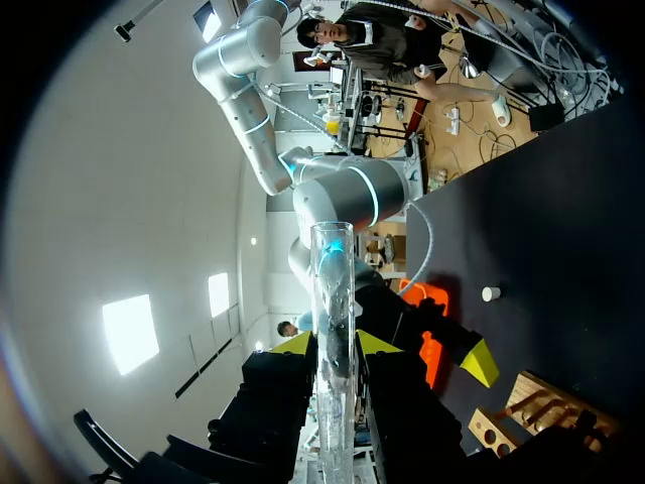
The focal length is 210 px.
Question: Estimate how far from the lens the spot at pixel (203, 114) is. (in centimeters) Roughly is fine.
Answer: Approx. 200 centimeters

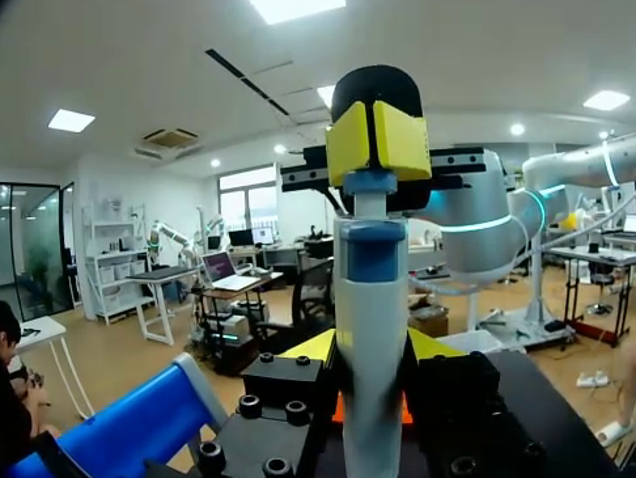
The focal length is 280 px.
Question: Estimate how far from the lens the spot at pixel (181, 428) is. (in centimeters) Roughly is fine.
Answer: Approx. 20 centimeters

